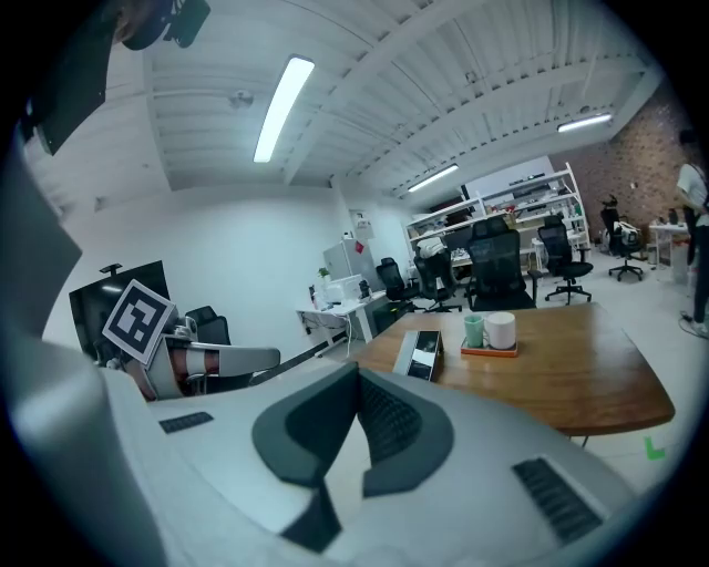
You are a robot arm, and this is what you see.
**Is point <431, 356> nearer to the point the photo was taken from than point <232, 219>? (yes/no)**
yes

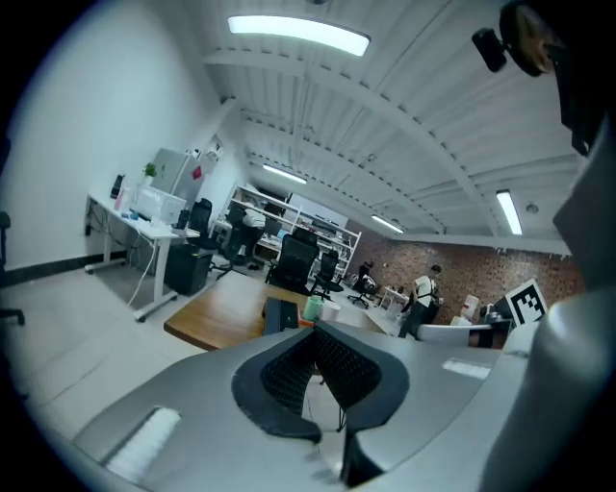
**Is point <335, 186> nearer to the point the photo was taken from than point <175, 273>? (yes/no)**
no

